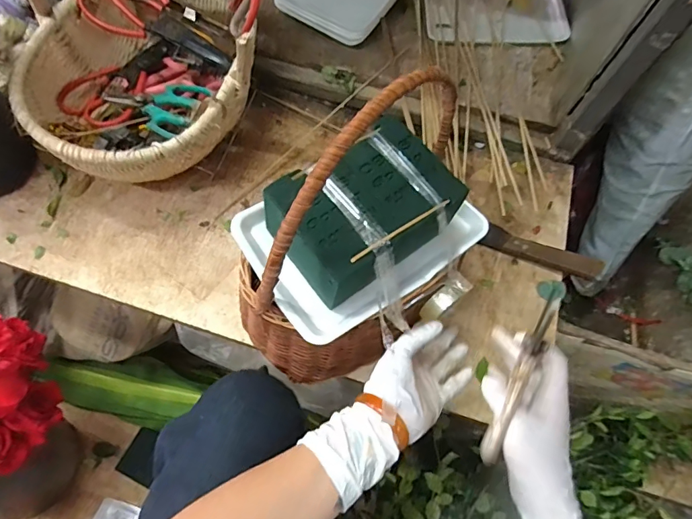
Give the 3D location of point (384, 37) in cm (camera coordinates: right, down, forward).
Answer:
(6.3, -37.4, 77.3)

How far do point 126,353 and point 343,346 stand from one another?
48.6 cm

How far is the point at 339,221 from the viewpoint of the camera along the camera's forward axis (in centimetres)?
39.2

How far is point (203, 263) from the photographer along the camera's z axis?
1.968 ft

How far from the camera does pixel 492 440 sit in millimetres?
393

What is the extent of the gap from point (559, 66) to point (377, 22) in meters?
0.309

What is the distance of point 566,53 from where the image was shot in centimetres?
77.2

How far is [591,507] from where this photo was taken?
32.52 inches

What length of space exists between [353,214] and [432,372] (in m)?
0.216

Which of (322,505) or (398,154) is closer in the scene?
(322,505)

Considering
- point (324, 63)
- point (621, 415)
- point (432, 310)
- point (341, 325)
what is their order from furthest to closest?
1. point (621, 415)
2. point (324, 63)
3. point (432, 310)
4. point (341, 325)

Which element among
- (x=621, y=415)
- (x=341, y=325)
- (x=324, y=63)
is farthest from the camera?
(x=621, y=415)

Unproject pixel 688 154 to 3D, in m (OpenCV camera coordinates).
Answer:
(0.513, -0.158, 0.711)

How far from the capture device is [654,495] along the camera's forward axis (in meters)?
0.852

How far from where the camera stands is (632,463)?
2.634 ft

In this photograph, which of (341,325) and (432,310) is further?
(432,310)

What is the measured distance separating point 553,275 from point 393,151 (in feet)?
1.118

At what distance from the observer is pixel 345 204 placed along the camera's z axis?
400mm

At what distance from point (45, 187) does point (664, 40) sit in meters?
0.801

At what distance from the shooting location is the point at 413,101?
72.5cm

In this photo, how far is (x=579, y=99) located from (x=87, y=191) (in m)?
0.709

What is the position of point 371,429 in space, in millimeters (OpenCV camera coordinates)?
(22, 150, 402)

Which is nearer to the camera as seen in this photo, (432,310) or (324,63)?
(432,310)
